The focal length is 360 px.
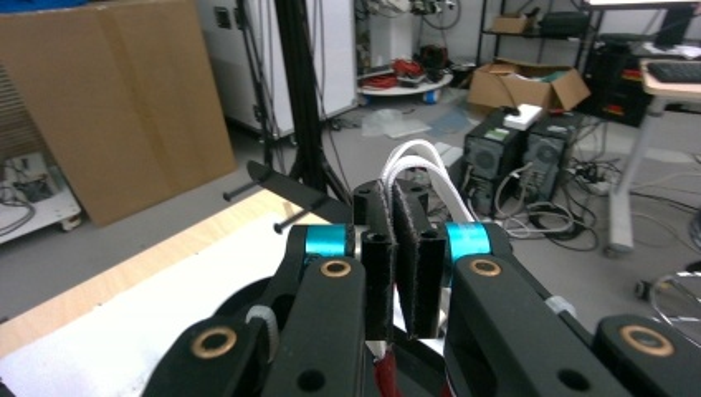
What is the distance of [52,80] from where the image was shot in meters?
1.353

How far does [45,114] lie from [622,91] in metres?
3.012

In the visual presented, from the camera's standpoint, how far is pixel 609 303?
45.72 inches

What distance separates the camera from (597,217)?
4.999 ft

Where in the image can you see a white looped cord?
[414,161]

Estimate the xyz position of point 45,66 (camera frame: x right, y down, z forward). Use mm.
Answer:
(-1132, -486, 1326)

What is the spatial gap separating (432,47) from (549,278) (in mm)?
2399

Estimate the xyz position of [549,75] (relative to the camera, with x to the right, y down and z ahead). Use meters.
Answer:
(1.298, -0.798, 2.323)

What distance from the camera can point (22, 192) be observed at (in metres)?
1.704

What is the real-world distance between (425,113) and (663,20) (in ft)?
4.900

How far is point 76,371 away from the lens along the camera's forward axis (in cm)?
37.1

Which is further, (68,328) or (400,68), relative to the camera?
(400,68)

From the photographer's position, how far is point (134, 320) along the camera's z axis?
16.66 inches

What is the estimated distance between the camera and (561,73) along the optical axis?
2253mm

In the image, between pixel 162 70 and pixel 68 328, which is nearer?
pixel 68 328

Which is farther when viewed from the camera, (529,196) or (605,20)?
(605,20)

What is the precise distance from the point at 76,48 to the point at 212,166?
761 millimetres

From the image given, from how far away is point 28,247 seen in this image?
157.7cm
